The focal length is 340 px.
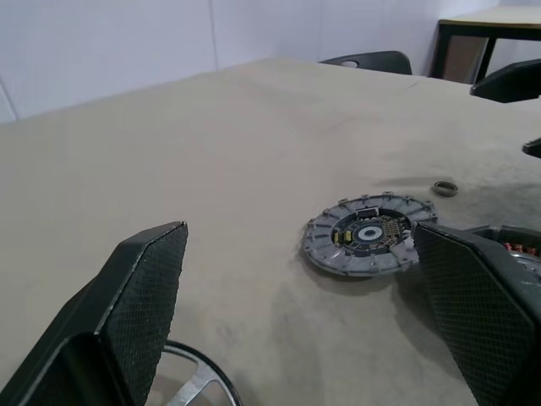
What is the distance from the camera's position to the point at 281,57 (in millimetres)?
797

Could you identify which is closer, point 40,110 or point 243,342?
point 243,342

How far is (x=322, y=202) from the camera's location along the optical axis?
26.9 centimetres

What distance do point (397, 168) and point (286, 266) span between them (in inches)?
6.66

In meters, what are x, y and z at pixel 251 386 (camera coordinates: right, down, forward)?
(-0.008, 0.081, 0.145)

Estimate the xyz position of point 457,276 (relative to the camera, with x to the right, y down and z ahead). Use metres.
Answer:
(0.044, 0.017, 0.076)

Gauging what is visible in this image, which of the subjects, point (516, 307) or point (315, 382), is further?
point (315, 382)

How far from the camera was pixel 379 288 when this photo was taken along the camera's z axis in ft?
0.630

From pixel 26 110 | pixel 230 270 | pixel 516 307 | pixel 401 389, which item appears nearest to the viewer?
pixel 516 307

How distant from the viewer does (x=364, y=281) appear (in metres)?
0.196

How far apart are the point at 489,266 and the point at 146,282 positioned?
7.2 cm

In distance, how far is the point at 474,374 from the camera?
7.0 centimetres

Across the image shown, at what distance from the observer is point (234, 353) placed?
159 mm

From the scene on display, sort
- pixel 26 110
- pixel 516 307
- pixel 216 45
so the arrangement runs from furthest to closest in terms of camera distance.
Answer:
1. pixel 216 45
2. pixel 26 110
3. pixel 516 307

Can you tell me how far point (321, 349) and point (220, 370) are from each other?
0.049m

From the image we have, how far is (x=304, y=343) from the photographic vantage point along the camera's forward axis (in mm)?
163

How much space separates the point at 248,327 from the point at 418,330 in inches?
3.42

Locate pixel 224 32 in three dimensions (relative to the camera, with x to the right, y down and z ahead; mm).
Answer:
(-94, -360, 689)

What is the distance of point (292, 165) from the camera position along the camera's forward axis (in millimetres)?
323

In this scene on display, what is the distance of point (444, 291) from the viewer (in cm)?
8.1

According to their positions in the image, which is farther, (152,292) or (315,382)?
(315,382)

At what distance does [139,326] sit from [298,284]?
13.7 cm

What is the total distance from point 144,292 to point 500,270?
7.4 cm
